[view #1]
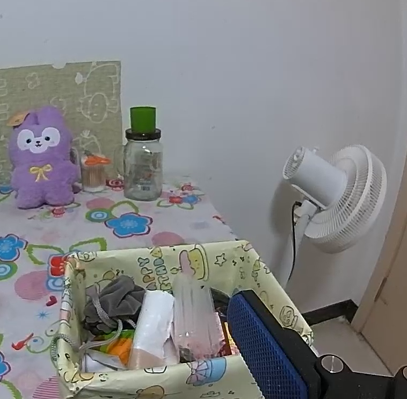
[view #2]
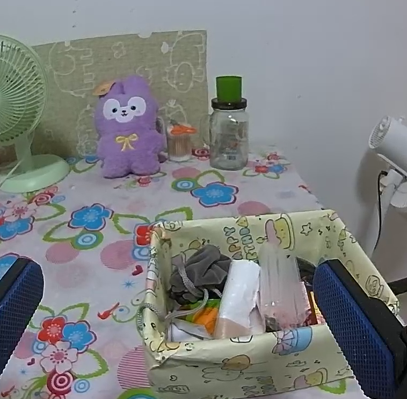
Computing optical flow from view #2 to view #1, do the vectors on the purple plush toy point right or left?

left

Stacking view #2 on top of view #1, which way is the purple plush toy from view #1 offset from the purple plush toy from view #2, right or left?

left

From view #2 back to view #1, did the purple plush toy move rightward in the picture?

no

